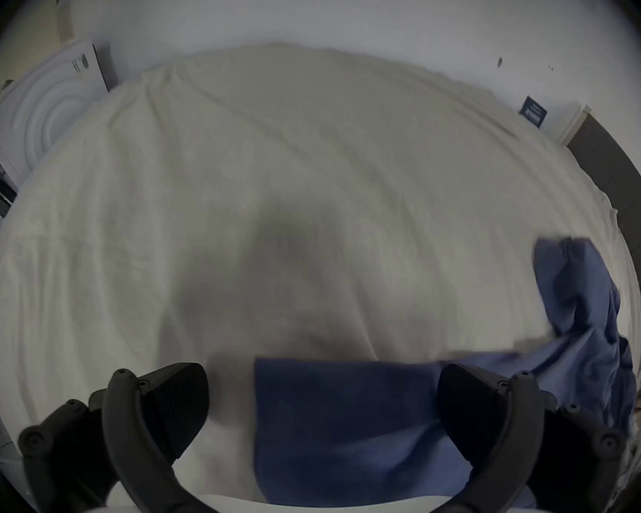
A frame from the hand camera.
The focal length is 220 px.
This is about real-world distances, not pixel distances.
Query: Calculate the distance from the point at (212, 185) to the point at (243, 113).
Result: 0.116m
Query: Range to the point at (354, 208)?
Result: 0.137m
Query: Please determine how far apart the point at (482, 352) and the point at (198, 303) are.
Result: 0.168m
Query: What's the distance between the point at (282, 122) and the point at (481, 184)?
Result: 0.208m
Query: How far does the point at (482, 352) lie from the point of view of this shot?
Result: 0.099m
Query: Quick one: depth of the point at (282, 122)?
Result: 0.182m
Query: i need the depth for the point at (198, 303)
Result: 0.101m
